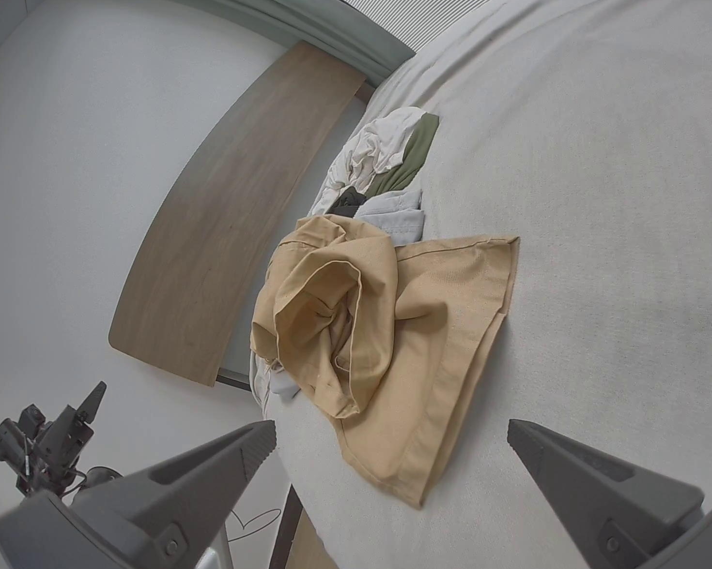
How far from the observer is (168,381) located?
72.7 centimetres

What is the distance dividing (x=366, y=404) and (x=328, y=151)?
1046mm

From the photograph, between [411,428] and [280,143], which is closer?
[411,428]

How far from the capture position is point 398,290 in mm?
237

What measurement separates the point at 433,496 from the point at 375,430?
0.229ft

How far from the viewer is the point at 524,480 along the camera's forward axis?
92 mm

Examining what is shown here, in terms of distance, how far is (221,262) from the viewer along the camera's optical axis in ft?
2.594

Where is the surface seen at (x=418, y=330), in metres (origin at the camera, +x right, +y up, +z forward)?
(0.052, -0.038, 0.205)

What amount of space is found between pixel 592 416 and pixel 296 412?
0.387m

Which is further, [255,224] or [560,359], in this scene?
[255,224]

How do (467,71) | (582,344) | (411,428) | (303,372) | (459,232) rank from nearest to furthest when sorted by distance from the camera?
(582,344)
(411,428)
(459,232)
(303,372)
(467,71)

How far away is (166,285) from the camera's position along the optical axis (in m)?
0.718

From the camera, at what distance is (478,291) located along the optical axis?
0.552ft

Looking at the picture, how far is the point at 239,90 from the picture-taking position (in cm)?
88.3

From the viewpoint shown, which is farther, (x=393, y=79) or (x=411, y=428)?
(x=393, y=79)

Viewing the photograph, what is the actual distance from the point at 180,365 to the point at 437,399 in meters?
0.869

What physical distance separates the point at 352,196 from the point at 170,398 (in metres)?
0.891

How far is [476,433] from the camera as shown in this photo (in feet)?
0.429

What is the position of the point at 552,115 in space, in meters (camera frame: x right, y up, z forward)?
(0.177, 0.164, 0.165)

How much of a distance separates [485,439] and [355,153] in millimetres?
483

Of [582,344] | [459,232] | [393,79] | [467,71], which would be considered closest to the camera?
[582,344]

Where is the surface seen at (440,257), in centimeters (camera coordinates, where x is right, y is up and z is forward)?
(7.8, 2.6, 22.3)

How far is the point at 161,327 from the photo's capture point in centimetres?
70.1
